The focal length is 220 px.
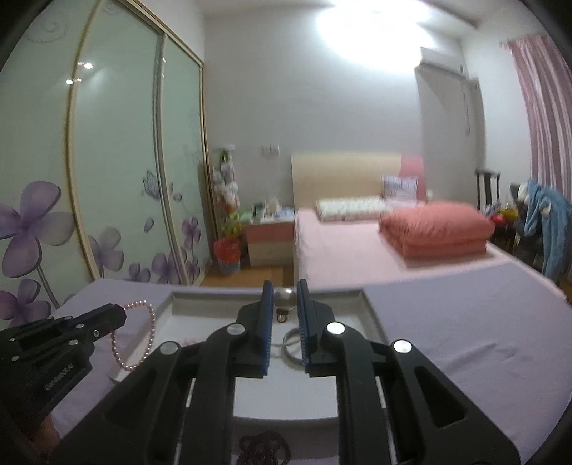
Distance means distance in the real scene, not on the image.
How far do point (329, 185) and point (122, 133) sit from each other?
182.9 centimetres

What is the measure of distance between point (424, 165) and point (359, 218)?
1.19m

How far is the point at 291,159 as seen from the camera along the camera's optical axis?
208.1cm

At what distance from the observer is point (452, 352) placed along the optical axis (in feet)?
0.63

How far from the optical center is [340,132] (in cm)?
201.4

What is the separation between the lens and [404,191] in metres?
1.95

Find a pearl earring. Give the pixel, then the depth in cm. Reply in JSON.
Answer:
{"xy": [285, 299], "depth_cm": 11.9}

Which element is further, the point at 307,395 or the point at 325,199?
the point at 325,199

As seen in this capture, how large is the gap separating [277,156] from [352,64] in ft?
4.46

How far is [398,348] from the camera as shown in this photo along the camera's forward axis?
6.2 centimetres

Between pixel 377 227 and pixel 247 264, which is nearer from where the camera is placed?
pixel 377 227

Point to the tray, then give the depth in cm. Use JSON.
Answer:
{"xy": [371, 315], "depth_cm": 26.3}

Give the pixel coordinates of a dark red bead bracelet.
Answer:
(262, 449)

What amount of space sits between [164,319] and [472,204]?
327.5 centimetres

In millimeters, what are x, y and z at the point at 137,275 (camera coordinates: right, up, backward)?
(-874, -253, -1070)

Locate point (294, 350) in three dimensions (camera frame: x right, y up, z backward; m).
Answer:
(0.012, -0.150, -0.254)

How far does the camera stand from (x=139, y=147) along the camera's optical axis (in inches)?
42.83

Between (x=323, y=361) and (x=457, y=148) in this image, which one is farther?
(x=457, y=148)

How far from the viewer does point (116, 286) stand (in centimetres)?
41.4

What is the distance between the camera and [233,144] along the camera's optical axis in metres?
2.09
